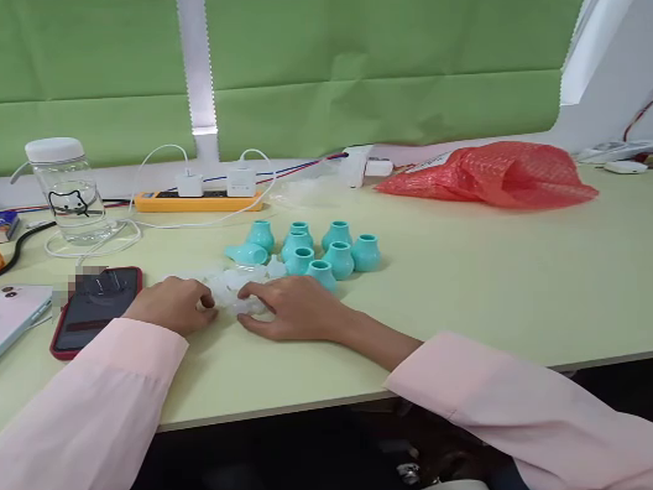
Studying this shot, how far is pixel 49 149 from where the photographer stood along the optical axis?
42.0 centimetres

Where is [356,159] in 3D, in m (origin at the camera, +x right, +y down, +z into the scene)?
(0.046, -0.203, 0.764)

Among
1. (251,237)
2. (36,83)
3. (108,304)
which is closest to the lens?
(108,304)

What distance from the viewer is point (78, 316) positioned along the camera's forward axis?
0.339 meters

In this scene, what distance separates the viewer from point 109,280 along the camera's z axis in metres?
0.406

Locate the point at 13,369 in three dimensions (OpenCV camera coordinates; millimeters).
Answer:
(-267, 143, 276)

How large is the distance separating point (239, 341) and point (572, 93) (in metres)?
0.954

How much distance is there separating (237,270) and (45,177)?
29.5cm

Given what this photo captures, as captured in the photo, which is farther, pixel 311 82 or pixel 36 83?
pixel 311 82

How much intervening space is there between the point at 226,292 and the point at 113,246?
0.727ft

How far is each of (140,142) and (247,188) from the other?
23.0 centimetres

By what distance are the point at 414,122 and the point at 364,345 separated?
2.121 ft

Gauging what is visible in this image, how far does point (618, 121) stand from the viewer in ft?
3.397

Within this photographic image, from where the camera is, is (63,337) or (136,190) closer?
(63,337)

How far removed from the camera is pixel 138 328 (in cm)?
27.1

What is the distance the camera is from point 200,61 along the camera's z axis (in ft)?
2.097

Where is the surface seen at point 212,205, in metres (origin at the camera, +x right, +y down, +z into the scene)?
(-0.187, -0.087, 0.630)

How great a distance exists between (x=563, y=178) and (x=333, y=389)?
57.9 centimetres

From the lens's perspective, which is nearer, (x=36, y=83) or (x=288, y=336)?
(x=288, y=336)

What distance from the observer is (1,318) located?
0.327 metres

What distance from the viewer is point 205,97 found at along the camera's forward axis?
2.174 ft

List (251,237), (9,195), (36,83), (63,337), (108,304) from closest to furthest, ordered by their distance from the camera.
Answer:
1. (63,337)
2. (108,304)
3. (251,237)
4. (36,83)
5. (9,195)

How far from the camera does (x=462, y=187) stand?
0.712 meters
